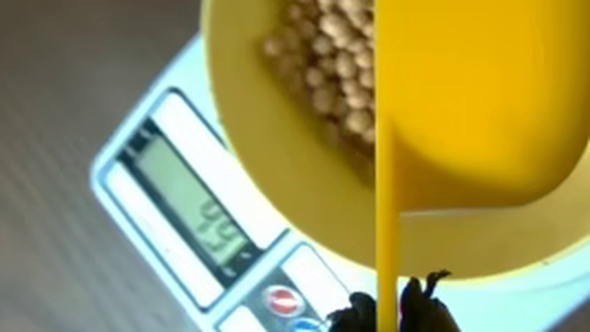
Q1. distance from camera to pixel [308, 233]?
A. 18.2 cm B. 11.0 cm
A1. A

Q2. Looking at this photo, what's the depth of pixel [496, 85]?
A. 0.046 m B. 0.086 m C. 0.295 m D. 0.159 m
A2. B

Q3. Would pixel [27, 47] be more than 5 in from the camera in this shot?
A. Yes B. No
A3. A

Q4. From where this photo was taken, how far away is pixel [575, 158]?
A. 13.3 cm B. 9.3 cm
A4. B

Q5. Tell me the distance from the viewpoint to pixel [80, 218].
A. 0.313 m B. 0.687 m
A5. A

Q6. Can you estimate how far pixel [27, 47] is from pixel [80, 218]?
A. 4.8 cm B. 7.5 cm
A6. B

